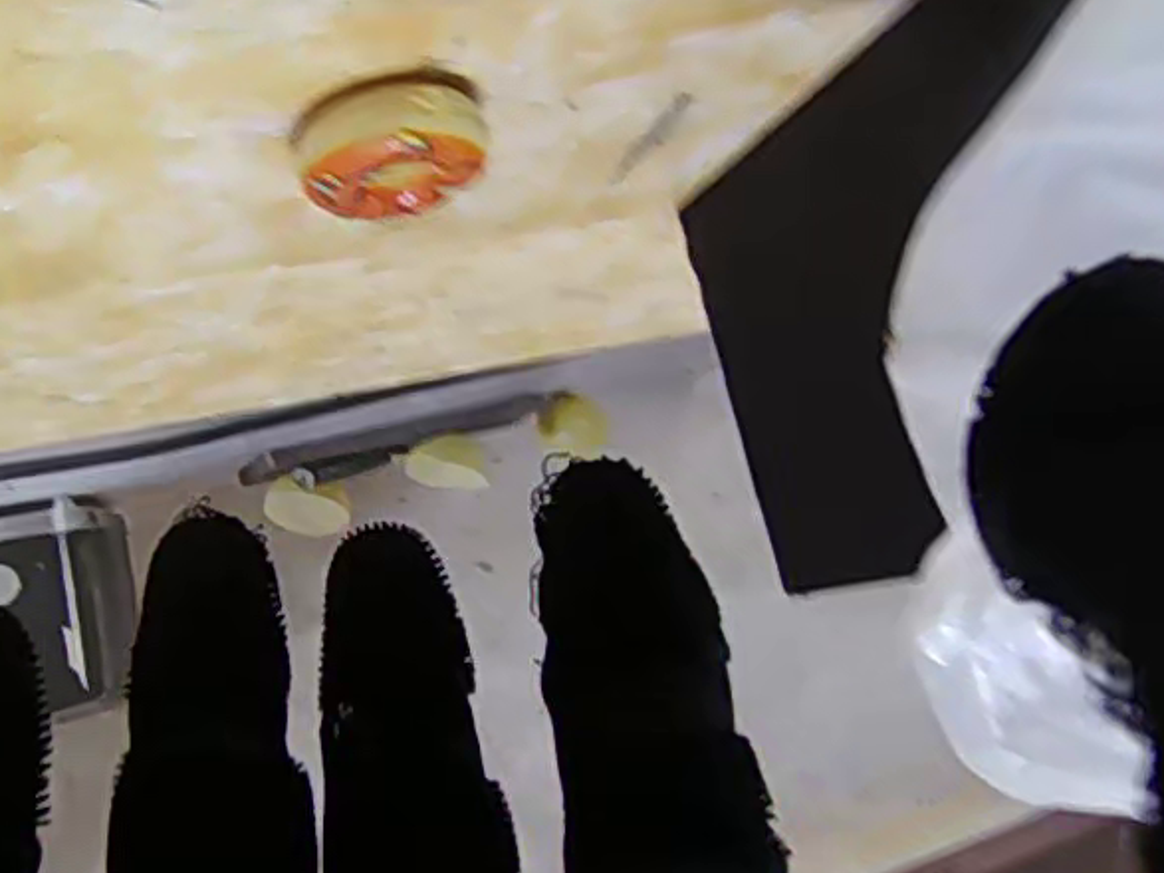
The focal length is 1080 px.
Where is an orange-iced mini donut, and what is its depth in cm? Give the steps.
Location: (389, 145)
Edges: (296, 171), (486, 123)
Apparent size = sqrt((486 - 296)^2 + (171 - 123)^2) = 196 px
Actual size ≈ 4.8 cm
Distance from the camera = focal length * actual size / apparent size = 1080 * 4.8 / 196 = 26.4 cm
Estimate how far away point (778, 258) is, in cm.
35.0
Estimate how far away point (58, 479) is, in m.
0.537
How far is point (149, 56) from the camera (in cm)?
22.2
